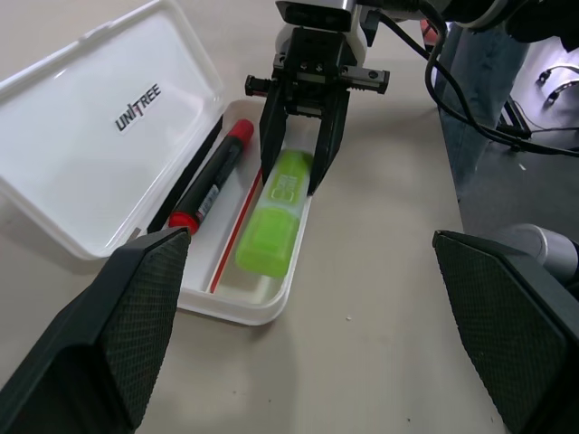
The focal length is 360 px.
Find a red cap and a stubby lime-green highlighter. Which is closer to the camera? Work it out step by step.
Red cap: pixel (179, 219), depth ≈ 22.8 cm
Stubby lime-green highlighter: pixel (268, 240), depth ≈ 19.9 cm
Depths: 19.9 < 22.8
Answer: stubby lime-green highlighter
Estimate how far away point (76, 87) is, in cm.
20.3
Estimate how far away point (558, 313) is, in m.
0.06
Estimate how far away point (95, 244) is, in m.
0.20
